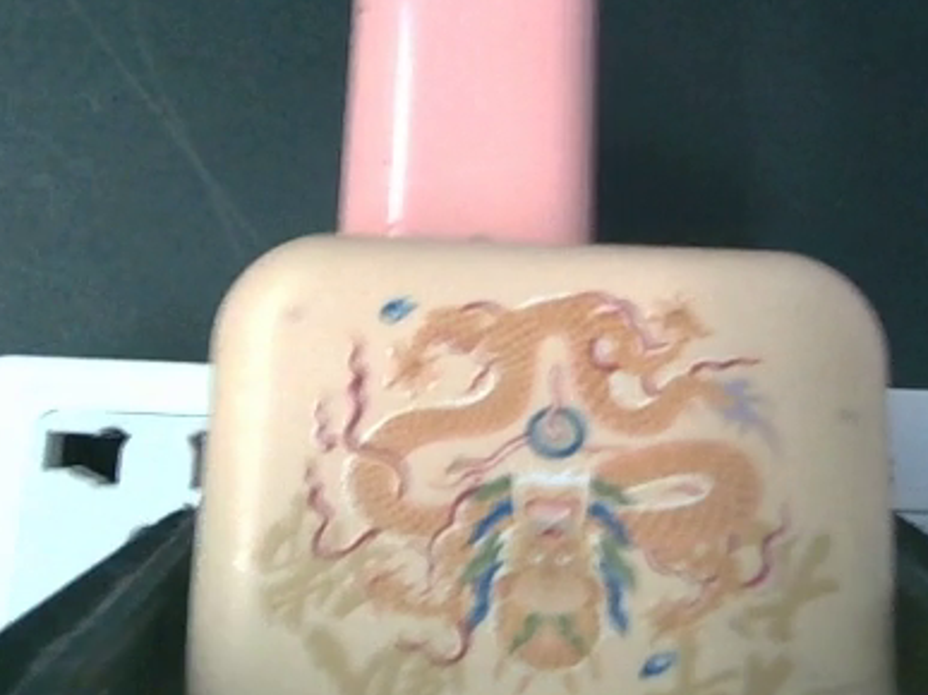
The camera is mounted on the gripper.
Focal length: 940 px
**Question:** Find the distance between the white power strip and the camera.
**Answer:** Around 0.131 m.

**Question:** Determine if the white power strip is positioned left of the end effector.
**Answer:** Yes

